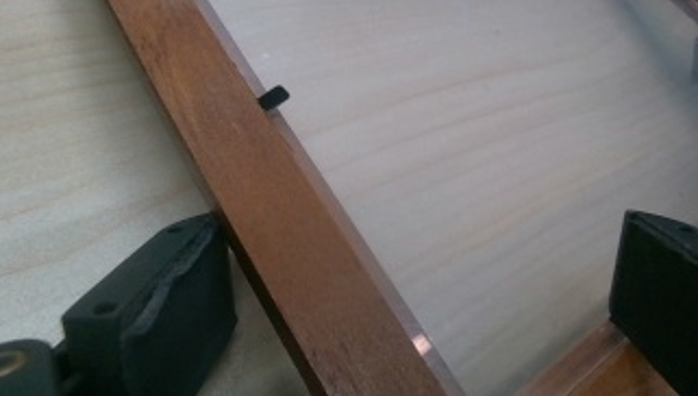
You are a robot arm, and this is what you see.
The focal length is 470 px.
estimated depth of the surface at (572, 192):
17.2 cm
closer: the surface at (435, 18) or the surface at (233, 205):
The surface at (233, 205)
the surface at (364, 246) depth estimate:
13.2 cm
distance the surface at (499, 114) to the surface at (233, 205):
12.6 cm
